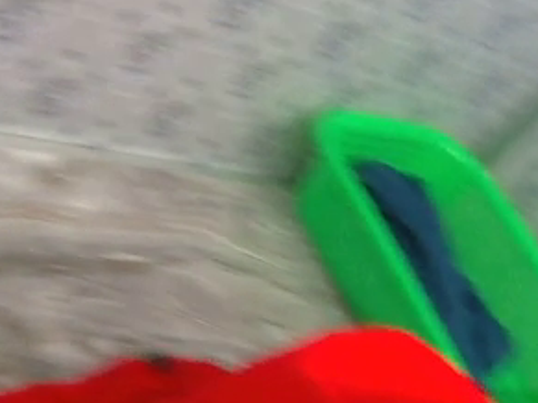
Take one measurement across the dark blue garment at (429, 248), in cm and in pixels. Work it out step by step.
True size ≈ 23.5 cm
Edge pixels: (383, 166), (495, 365)
Size in the image = √((495 − 383)² + (365 − 166)²) = 228 px
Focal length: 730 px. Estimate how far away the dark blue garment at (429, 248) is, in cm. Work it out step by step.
Depth = focal length × true size ÷ size in the image = 730 × 23.5 ÷ 228 = 75.2 cm
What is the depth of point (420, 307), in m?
0.599
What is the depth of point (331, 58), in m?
0.686
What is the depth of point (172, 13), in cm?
58.3
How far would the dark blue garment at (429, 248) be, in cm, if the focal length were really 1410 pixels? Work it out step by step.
Depth = focal length × true size ÷ size in the image = 1410 × 23.5 ÷ 228 = 145.3 cm
